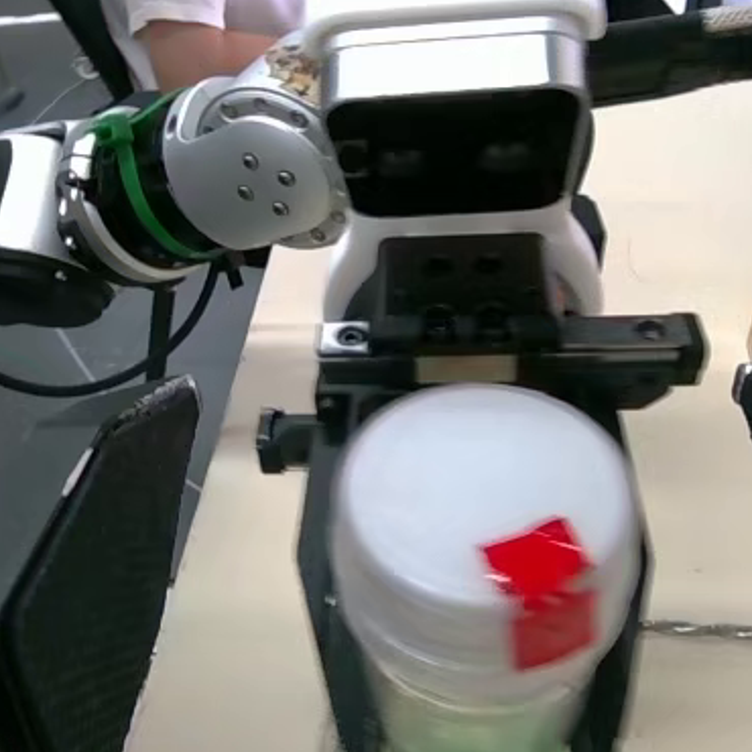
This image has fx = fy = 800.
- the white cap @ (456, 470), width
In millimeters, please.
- approximately 35 millimeters
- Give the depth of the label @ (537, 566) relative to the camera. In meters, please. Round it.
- approximately 0.08 meters
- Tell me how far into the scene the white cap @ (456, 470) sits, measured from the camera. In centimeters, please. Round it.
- approximately 9 centimeters
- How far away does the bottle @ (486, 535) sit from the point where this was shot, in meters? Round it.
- approximately 0.09 meters
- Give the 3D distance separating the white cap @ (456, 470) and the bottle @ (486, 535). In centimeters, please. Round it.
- approximately 1 centimeter
